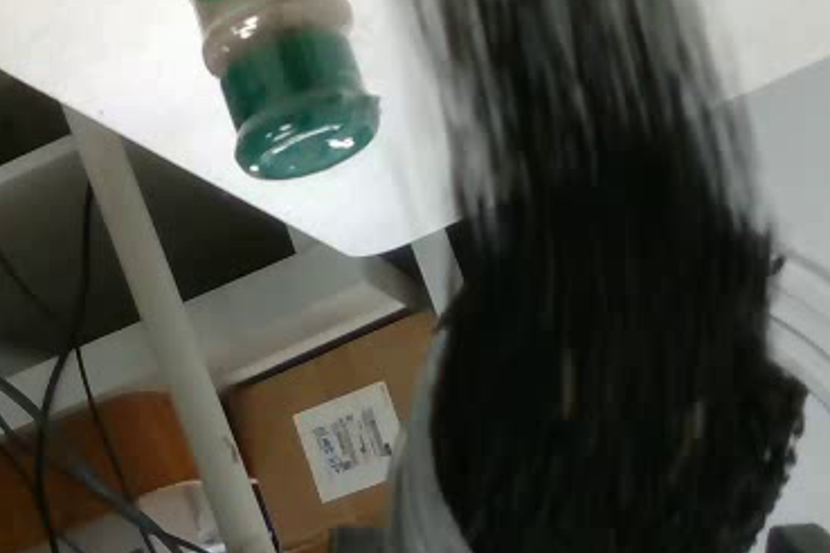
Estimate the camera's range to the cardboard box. 133.0 centimetres
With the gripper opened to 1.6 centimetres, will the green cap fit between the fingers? Nope
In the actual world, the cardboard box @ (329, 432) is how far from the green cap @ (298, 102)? 101.6 centimetres
